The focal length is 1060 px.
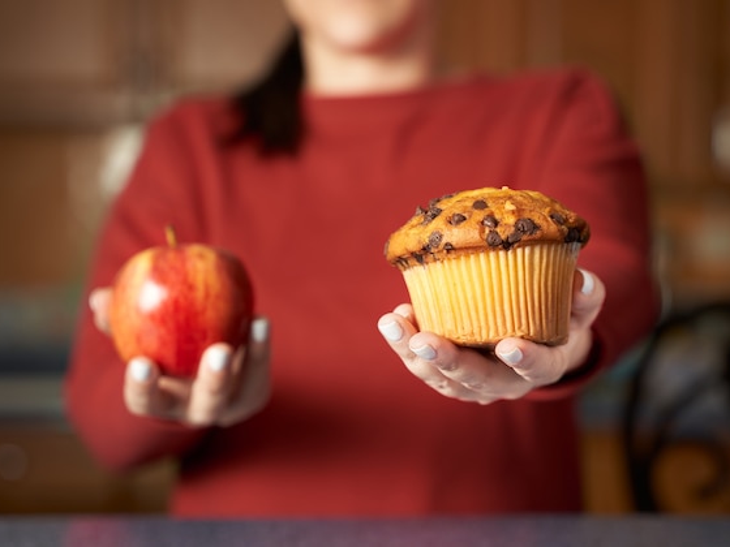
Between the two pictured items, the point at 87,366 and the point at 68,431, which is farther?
the point at 68,431

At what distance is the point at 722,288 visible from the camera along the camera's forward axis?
3081 mm

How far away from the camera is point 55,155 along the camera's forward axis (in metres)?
2.91

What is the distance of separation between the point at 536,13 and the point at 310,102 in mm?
1884

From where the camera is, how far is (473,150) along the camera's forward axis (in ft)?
2.92

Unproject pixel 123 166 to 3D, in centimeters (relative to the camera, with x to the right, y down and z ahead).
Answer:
(-66, -30, 290)

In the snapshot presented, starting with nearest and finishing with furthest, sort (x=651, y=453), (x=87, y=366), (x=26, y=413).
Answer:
(x=87, y=366) → (x=651, y=453) → (x=26, y=413)

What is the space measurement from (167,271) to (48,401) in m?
1.56

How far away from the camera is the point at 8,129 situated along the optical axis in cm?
286

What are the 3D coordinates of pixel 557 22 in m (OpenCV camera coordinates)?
(0.51, -0.66, 2.80)

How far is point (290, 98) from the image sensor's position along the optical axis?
1.05 meters

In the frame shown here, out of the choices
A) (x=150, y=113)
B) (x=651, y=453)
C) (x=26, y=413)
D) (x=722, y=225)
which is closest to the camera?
(x=651, y=453)

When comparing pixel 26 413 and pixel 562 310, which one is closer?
pixel 562 310

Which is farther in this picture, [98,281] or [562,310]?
[98,281]

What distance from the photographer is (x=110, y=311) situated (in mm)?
767

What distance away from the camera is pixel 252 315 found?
2.48 feet

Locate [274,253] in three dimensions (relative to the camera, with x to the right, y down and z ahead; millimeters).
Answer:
(-79, -18, 916)

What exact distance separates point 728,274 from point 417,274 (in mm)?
2806

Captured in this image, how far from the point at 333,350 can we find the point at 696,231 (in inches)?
98.1

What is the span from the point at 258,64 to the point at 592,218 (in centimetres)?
204

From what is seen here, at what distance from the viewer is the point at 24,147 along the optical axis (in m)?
2.90

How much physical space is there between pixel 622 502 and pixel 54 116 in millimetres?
1711

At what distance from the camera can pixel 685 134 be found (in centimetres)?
285
